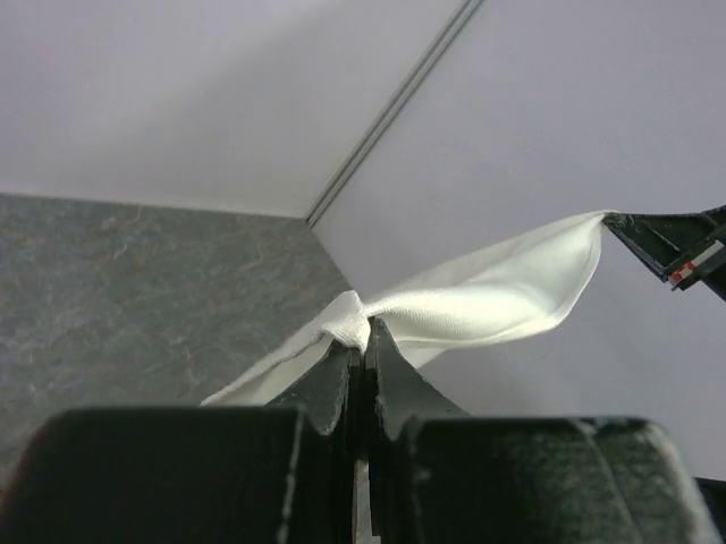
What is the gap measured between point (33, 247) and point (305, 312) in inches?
17.89

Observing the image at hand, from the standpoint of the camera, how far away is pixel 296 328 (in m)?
0.842

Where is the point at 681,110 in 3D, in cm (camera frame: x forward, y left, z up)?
(70.7, -50.2, 26.3)

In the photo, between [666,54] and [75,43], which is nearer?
[75,43]

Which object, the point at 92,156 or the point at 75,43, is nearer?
the point at 75,43

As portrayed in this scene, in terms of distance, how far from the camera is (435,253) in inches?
38.54

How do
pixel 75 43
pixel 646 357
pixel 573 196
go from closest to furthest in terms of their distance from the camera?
pixel 75 43
pixel 646 357
pixel 573 196

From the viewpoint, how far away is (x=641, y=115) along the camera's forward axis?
739mm

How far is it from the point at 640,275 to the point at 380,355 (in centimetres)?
78.7

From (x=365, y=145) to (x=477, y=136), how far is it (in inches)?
10.76

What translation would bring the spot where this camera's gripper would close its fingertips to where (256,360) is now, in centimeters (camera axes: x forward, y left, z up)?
(57.8, 18.2, -12.5)

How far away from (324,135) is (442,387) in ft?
2.004

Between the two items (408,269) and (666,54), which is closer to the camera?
(666,54)

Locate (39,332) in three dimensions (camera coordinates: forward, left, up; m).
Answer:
(0.546, 0.410, -0.074)

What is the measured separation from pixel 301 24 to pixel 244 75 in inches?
5.00

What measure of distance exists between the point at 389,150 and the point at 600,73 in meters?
0.450

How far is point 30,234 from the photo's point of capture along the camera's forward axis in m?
0.632

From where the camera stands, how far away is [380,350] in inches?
4.38

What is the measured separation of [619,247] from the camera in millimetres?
763

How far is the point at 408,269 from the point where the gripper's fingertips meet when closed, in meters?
0.876

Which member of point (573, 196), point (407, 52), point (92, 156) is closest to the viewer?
point (92, 156)

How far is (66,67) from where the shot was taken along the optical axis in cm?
58.5

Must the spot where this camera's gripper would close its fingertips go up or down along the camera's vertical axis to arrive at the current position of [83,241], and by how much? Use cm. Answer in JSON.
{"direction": "up", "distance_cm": 6.7}

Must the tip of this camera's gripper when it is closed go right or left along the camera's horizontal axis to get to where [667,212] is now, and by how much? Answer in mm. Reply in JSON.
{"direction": "right", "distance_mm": 492}

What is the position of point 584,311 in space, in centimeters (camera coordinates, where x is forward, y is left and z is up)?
(80.1, -39.0, -6.8)

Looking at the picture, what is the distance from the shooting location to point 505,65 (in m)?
0.871

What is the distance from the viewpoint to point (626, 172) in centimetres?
75.7
